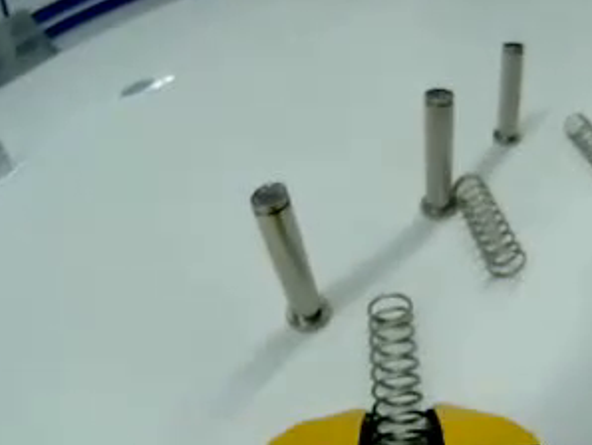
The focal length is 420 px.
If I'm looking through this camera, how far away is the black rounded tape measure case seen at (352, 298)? no black rounded tape measure case in this image
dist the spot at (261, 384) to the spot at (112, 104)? about 35.9 cm
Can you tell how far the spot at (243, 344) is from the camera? about 15.5 cm
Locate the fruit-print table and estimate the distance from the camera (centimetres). not in view
